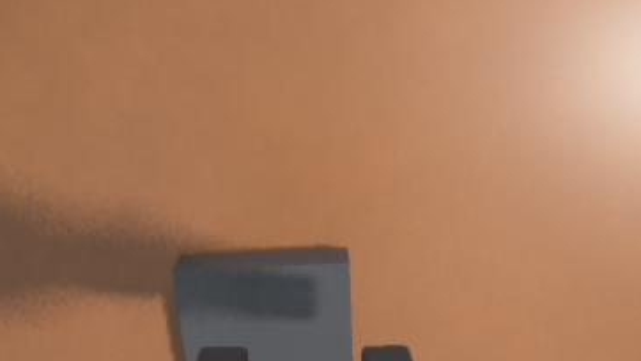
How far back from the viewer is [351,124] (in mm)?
133

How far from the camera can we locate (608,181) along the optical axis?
5.48 inches

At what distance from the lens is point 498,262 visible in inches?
5.80

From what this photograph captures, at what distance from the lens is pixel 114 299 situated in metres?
0.150

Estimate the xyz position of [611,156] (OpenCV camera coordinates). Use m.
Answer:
(0.076, -0.006, 0.137)

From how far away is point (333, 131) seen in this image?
13.3 centimetres

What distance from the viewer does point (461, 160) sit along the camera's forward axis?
5.38 inches

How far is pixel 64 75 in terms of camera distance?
127 millimetres

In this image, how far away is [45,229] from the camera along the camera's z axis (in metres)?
0.142
